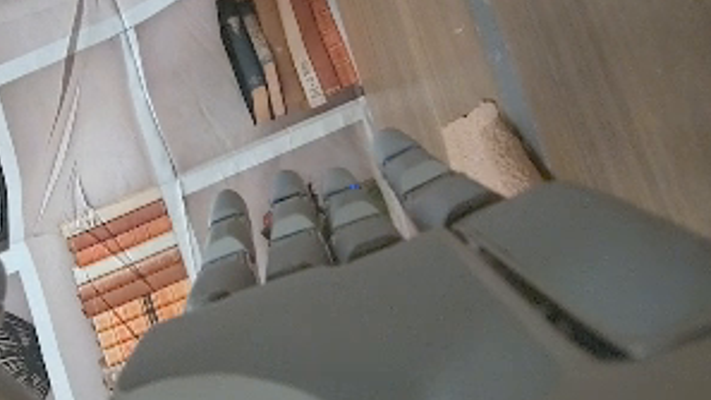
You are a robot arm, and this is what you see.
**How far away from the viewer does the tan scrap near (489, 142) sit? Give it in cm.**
27.0 cm.

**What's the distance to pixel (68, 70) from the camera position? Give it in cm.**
47.1 cm.

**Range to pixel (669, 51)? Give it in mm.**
165 mm.

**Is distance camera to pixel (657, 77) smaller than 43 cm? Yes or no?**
Yes.

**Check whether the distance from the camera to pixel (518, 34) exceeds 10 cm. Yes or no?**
Yes.

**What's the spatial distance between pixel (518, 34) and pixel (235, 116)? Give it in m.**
0.314 m.

